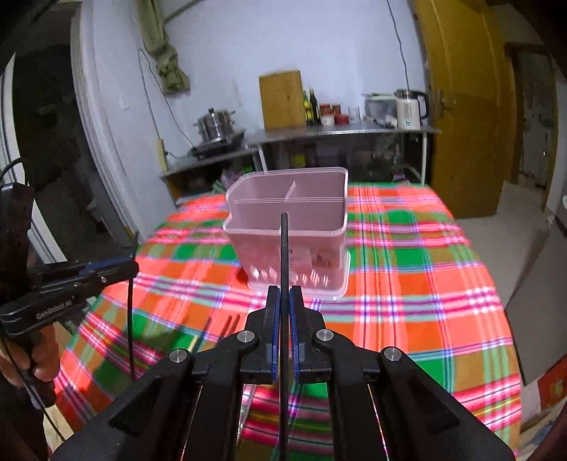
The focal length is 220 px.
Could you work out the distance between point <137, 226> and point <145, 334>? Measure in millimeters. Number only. 1231
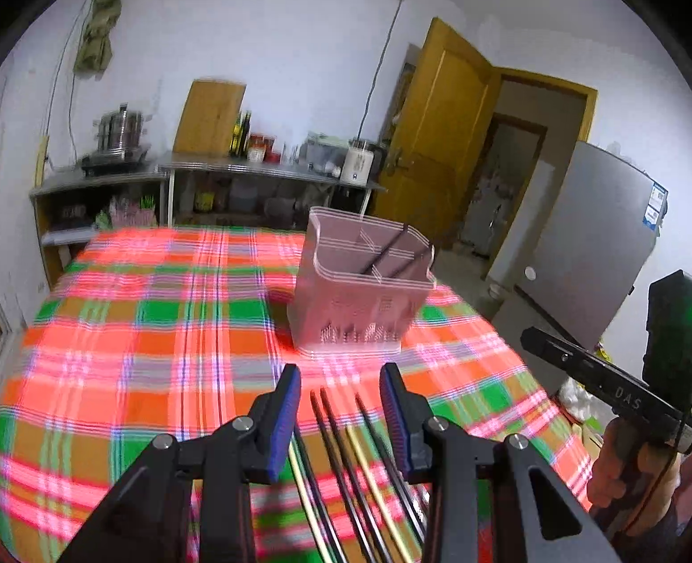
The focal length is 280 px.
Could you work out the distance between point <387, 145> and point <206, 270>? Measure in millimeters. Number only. 1564
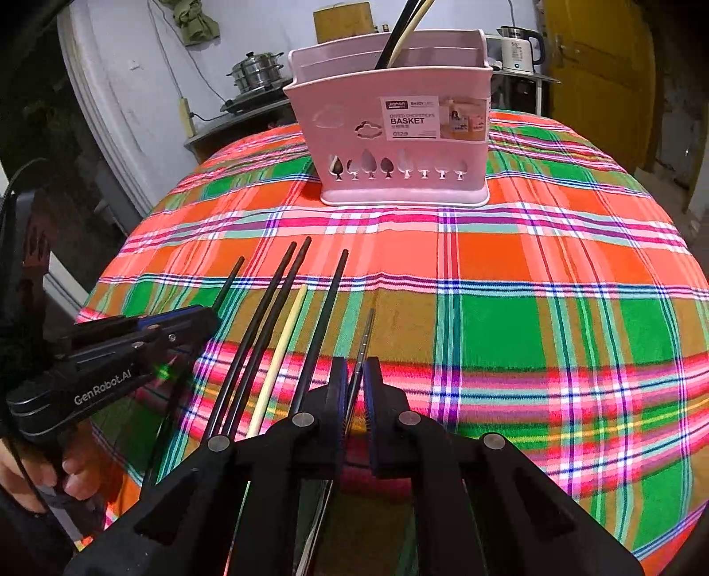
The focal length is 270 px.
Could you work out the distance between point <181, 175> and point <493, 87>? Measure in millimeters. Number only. 1703
